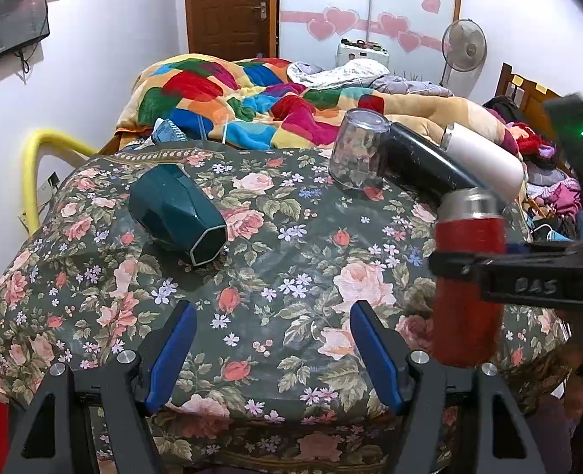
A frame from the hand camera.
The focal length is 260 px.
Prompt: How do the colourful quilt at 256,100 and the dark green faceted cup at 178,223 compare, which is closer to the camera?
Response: the dark green faceted cup

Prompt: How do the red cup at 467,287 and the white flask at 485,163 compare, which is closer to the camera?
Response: the red cup

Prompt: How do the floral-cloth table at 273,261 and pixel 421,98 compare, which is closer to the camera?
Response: the floral-cloth table at 273,261

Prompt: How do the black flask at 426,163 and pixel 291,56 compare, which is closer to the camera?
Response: the black flask at 426,163

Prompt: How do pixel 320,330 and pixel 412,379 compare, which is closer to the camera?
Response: pixel 412,379

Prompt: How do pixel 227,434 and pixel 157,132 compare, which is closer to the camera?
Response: pixel 227,434

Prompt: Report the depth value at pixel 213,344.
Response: About 0.187 metres from the camera.

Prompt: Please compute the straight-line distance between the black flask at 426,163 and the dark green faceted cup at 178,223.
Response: Just about 0.284 metres.

